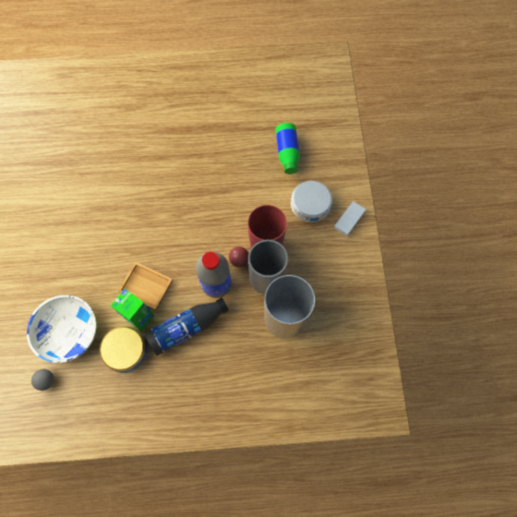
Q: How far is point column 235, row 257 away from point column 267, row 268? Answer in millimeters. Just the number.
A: 74
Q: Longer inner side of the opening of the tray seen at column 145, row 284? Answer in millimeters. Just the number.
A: 76
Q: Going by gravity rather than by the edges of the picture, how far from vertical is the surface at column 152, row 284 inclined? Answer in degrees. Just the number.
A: 90
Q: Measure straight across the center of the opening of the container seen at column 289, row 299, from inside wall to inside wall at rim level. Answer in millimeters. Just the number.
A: 83
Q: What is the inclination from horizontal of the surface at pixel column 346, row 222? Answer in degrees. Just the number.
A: 1
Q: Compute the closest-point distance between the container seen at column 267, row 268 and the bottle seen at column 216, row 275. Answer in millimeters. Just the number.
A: 36
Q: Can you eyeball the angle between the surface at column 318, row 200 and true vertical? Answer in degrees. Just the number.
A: 90
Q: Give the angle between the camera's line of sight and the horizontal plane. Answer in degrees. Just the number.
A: 71
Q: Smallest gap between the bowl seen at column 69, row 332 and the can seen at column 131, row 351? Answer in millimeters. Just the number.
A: 16
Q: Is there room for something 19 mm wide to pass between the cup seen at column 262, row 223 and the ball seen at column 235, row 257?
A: no
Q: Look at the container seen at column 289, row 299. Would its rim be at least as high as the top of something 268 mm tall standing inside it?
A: no
